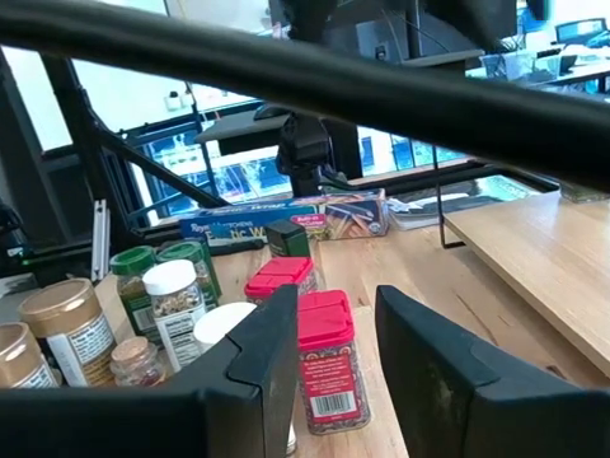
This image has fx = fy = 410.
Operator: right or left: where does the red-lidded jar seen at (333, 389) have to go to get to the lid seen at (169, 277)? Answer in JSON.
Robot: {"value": "left"}
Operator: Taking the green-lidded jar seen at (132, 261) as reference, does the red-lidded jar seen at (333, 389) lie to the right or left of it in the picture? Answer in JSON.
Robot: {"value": "right"}
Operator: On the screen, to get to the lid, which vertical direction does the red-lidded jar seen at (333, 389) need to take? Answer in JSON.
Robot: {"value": "up"}
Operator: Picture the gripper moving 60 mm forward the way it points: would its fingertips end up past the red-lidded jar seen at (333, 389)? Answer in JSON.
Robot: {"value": false}
